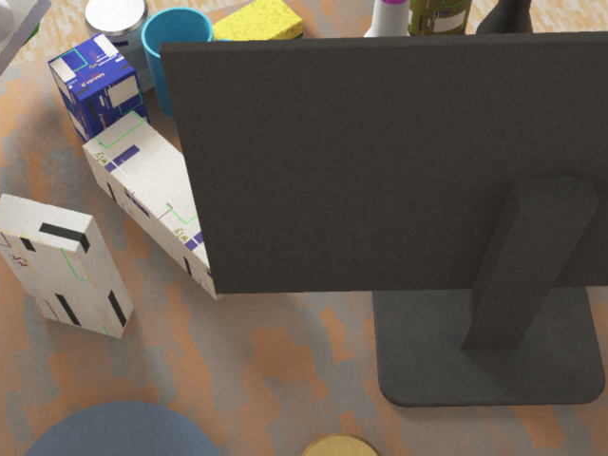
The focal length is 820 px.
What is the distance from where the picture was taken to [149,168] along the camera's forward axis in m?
0.846

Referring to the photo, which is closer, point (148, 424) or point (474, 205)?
point (474, 205)

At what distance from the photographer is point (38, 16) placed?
867mm

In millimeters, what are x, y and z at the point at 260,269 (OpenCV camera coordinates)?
(-38, 36, 712)

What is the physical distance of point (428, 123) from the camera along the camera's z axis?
21.16 inches

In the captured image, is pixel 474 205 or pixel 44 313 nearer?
pixel 474 205

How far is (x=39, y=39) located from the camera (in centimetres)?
210.6

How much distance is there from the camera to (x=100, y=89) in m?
0.838

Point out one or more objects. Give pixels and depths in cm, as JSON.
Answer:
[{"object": "box", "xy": [152, 190], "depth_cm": 83.3}, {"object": "monitor", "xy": [446, 191], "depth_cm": 60.9}]

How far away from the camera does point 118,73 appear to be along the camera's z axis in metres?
0.849

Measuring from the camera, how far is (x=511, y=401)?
0.787 meters

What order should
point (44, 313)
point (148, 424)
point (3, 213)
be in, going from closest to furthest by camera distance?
point (3, 213) < point (148, 424) < point (44, 313)

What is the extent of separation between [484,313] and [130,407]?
34.5cm

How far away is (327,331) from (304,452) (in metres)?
0.138

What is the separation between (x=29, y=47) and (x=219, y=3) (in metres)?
0.507

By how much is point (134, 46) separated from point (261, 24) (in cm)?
17.2

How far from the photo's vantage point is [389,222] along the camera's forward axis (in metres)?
0.647

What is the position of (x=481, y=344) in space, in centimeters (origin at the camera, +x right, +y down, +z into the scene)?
(17.3, 11.4, 80.1)
